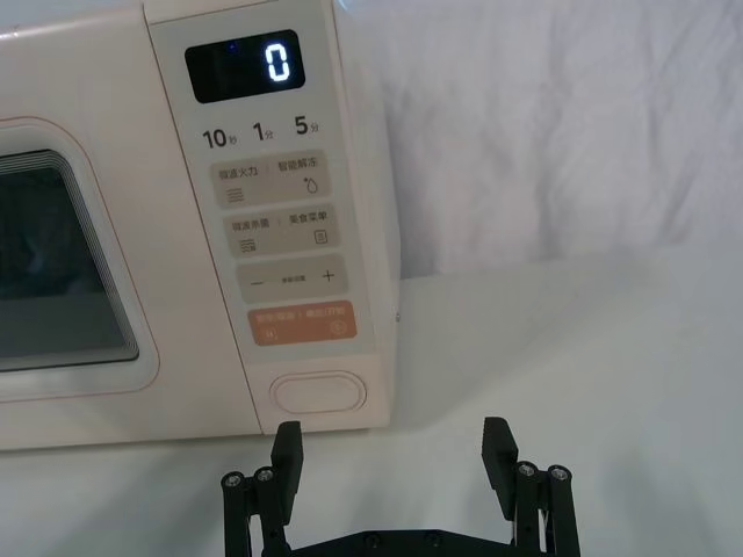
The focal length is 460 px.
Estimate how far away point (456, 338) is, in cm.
38.6
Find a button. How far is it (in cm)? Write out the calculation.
Pixel: (319, 393)
Endpoints: (273, 396), (364, 389)
Span in pixels = sqrt((364 - 273)^2 + (396 - 389)^2) = 91 px
True span ≈ 5.4 cm
Depth = focal length * true span / span in pixels = 460 * 5.4 / 91 = 27.3 cm
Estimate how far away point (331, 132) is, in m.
0.21
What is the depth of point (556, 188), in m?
0.56
